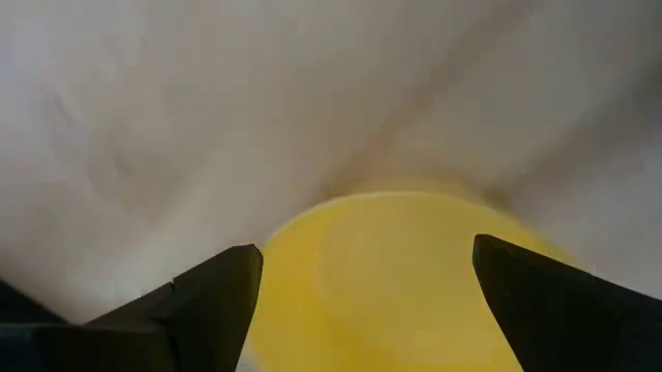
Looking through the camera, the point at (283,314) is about 0.17 m away.
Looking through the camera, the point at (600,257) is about 0.14 m away.
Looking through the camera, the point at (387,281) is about 0.17 m away.
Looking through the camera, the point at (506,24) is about 0.11 m away.
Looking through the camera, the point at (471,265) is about 0.15 m away.
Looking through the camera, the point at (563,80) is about 0.11 m away.
